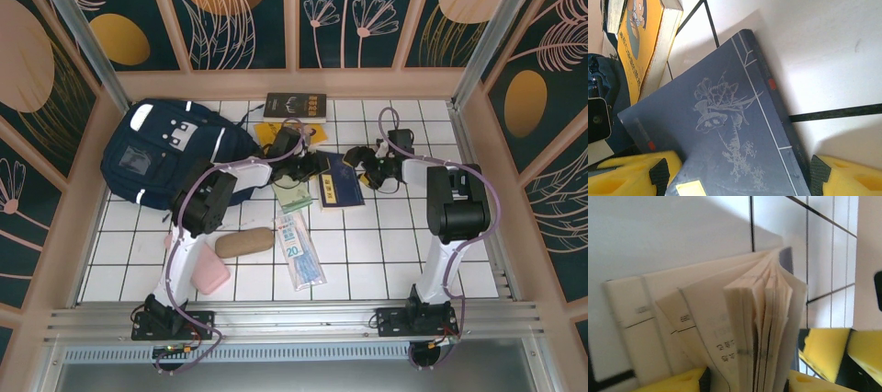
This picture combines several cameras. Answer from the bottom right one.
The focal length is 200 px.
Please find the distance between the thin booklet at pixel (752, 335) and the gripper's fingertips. ~3.1 centimetres
